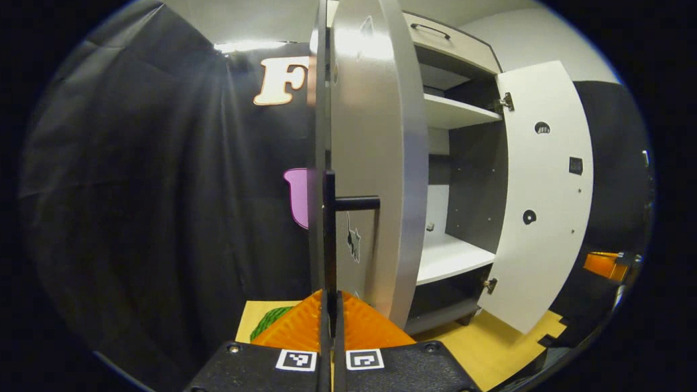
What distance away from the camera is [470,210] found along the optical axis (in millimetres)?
588

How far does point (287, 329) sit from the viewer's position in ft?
0.278

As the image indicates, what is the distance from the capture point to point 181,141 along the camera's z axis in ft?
2.125

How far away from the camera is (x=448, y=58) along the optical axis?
14.64 inches

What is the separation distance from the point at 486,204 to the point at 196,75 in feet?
4.195

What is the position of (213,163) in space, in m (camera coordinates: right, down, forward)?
(-0.563, -0.160, 0.761)

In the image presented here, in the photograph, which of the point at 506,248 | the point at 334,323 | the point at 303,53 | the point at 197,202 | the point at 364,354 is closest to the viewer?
the point at 364,354

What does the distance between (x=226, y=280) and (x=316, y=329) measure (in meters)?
0.919

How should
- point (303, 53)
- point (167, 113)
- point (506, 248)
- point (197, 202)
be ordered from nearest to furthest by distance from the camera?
point (506, 248) < point (167, 113) < point (197, 202) < point (303, 53)

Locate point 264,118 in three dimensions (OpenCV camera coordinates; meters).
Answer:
(-0.362, -0.386, 0.831)

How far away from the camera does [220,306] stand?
0.729 meters

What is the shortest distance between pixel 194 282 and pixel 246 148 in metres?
0.707

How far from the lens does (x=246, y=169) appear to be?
81.3cm

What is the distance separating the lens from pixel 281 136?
2.823 feet

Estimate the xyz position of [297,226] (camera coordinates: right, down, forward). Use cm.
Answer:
(-22.3, 15.4, 90.8)

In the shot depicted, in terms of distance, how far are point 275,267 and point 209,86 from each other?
1018 mm

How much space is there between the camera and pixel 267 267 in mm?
861

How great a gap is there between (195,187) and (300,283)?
0.683 meters

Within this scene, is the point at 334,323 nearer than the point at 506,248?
Yes

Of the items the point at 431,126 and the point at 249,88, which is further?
the point at 249,88

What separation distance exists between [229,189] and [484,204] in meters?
0.923

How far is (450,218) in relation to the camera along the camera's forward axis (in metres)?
0.681

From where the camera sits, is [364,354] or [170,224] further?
[170,224]
